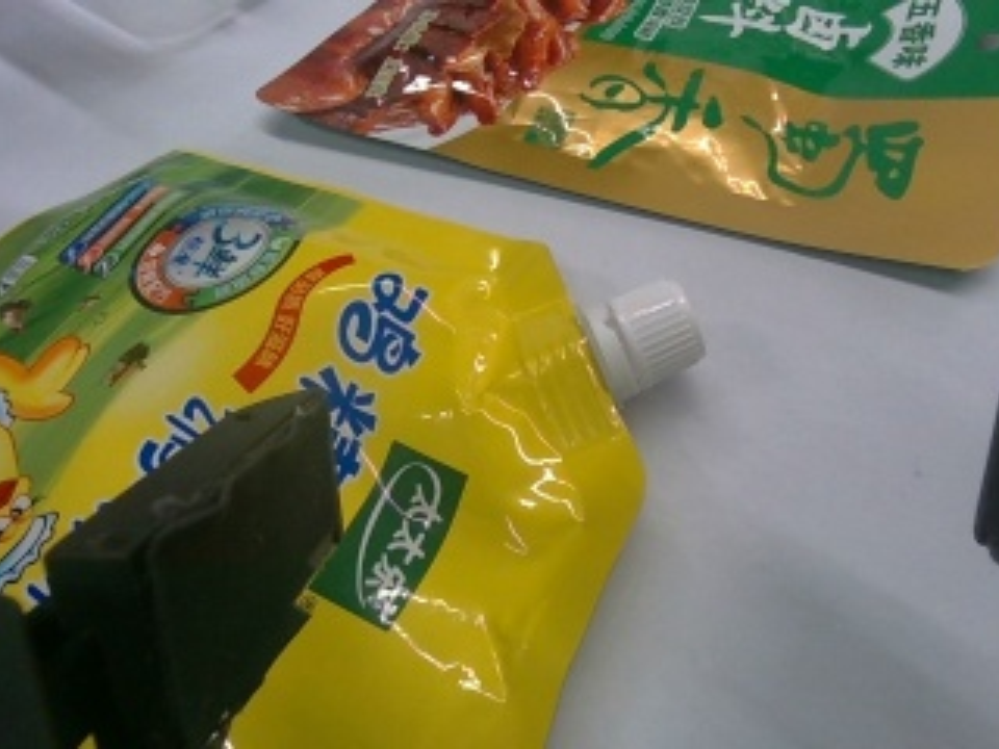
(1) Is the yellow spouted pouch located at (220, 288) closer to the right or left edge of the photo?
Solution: left
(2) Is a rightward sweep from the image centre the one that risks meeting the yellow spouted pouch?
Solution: no
